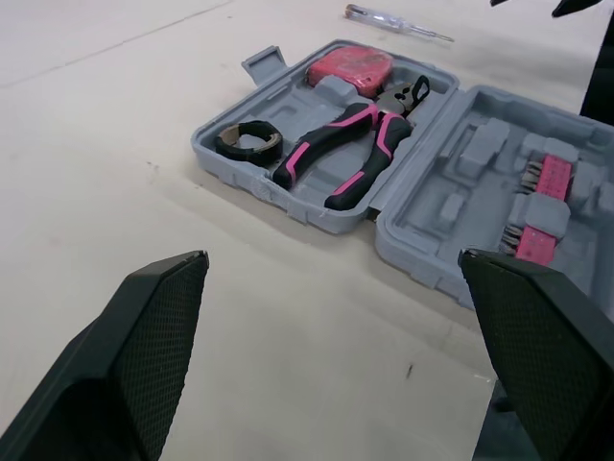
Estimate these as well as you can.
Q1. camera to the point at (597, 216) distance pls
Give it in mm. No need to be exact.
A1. About 218 mm from the camera.

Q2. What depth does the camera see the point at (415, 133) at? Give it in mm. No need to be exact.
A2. Roughly 263 mm.

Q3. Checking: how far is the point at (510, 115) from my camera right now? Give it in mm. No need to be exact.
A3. Roughly 295 mm.

